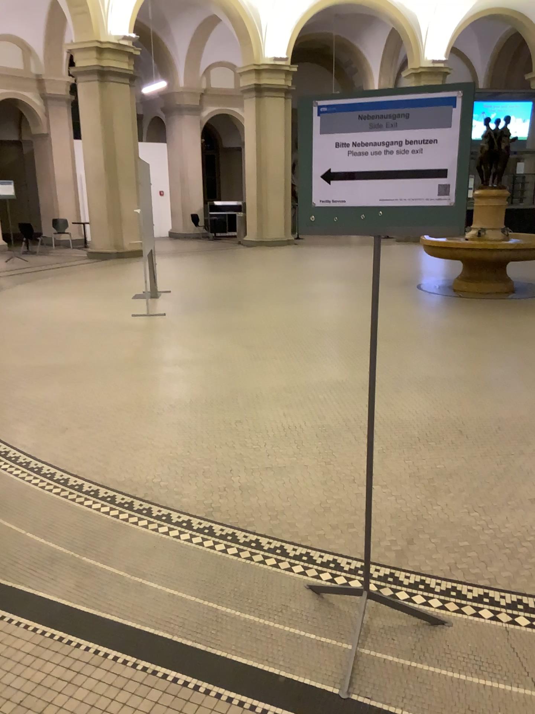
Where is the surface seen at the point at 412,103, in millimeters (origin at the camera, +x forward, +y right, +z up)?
(1653, 407, 685)

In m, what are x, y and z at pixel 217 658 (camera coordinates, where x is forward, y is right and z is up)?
(2.01, -0.17, -1.05)

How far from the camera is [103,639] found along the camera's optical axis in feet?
6.88

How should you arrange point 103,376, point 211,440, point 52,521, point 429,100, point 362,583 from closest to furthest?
point 429,100
point 362,583
point 52,521
point 211,440
point 103,376

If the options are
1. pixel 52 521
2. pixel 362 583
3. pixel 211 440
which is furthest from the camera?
pixel 211 440

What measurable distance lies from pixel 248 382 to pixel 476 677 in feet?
10.1

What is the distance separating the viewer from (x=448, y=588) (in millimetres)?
2344

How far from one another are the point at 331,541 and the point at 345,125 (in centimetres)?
181

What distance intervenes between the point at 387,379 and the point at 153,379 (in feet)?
6.33

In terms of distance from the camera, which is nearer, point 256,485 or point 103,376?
point 256,485

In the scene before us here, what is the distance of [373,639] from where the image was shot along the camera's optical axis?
6.88ft

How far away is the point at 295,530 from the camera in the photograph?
110 inches

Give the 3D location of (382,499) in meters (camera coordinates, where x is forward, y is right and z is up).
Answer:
(3.03, 0.59, -0.77)

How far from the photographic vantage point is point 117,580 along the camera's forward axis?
2432mm

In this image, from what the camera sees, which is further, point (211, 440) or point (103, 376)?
point (103, 376)

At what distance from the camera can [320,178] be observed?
1.78 m

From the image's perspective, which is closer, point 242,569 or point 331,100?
point 331,100

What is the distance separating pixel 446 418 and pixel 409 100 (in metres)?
2.83

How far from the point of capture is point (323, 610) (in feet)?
7.32

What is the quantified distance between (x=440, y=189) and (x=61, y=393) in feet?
12.2

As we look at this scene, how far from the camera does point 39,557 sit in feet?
8.50

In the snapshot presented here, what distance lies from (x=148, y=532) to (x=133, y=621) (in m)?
0.60

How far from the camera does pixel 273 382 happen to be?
4.78m
